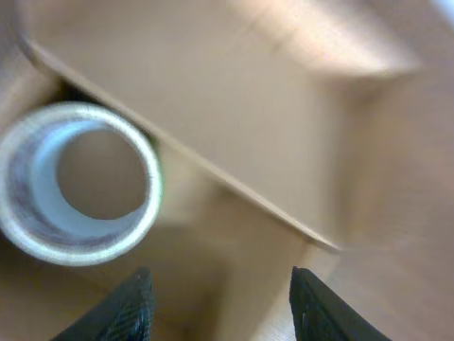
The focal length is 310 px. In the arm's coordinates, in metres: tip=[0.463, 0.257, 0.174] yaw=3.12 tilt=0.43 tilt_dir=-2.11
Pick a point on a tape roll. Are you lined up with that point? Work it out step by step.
Tape roll: pixel (67, 238)
Going straight down, the gripper lands at: (178, 198)
Gap right in the picture ≈ -0.075 m
Gap up in the picture ≈ -0.015 m
Picture right, in the arm's axes = (cos(yaw), sin(yaw)) = (cos(3.12), sin(3.12)) = (-1.000, 0.022)
Picture up, in the arm's axes = (-sin(yaw), cos(yaw)) = (-0.022, -1.000)
Move = gap right * picture right + gap up * picture up = -0.075 * (-1.000, 0.022) + (-0.015) * (-0.022, -1.000) = (0.075, 0.013) m
Target = tip + move = (0.463, 0.257) + (0.075, 0.013) = (0.538, 0.270) m
Length of the move = sqrt(0.075^2 + 0.013^2) = 0.076 m
Lined up (within 0.02 m)? 0.076 >= 0.02, so no
